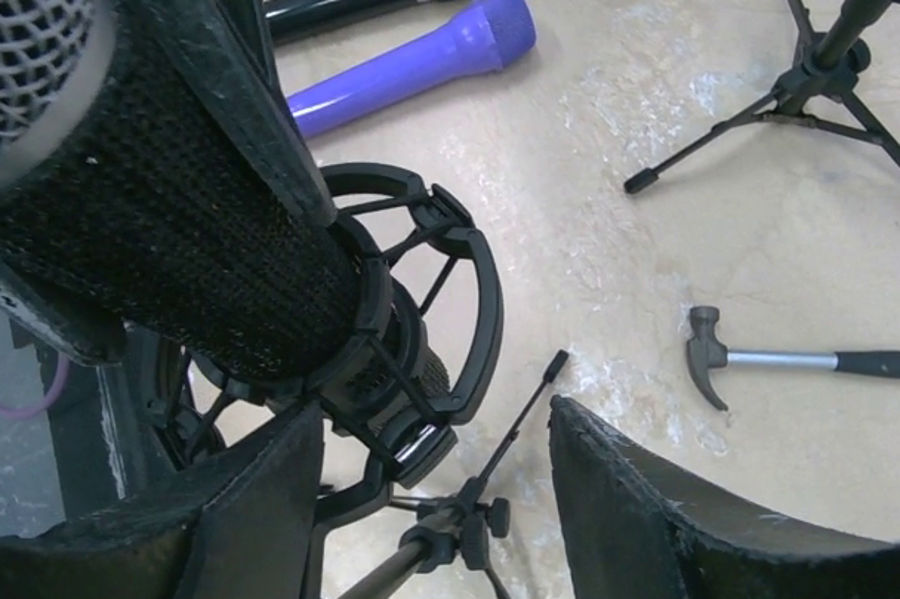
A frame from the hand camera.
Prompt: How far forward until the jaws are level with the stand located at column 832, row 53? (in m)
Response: About 0.247 m.

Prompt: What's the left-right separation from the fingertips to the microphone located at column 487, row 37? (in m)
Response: About 0.034 m to the right, I think.

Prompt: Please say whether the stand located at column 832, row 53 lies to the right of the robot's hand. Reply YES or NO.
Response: YES

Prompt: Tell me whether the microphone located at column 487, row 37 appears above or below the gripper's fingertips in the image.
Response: The microphone located at column 487, row 37 appears above the gripper's fingertips in the image.

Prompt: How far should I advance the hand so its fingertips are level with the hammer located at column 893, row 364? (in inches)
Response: It's 5.8 in.

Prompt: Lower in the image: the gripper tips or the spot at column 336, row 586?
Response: In the image, the spot at column 336, row 586 appears lower than the gripper tips.

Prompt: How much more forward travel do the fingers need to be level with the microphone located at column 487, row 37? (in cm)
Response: I'd say 34.0 cm.

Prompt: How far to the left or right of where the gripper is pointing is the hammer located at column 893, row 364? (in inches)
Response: For the hammer located at column 893, row 364: 10.7 in to the right.

